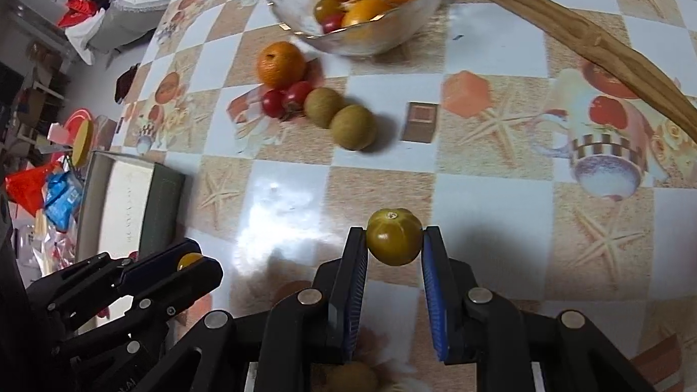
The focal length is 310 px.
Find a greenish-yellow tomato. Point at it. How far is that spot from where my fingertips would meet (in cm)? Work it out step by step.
Where the fingertips would meet: at (395, 244), depth ~ 12.9 cm
Greenish-yellow tomato: at (394, 236), depth ~ 11.5 cm
Forward = object depth - fingertip depth = 11.5 - 12.9 = -1.4 cm
Right of the fingertips ~ 0.0 cm
Down from the fingertips ~ -0.7 cm
Distance = sqrt(forward**2 + right**2 + down**2) = sqrt((-1.4)**2 + 0.0**2 + (-0.7)**2) = 1.6 cm
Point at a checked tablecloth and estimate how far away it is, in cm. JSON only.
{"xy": [502, 199], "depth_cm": 15.7}
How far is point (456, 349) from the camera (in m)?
0.067
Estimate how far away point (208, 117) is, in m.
0.245
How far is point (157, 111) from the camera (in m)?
0.284
